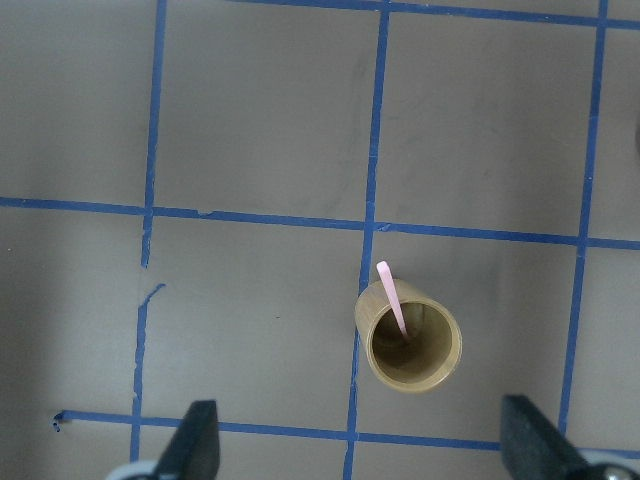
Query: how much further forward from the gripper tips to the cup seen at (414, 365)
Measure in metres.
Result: About 0.271 m, forward only.
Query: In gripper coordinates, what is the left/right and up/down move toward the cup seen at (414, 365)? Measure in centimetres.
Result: Move 7.4 cm right and 9.1 cm down.
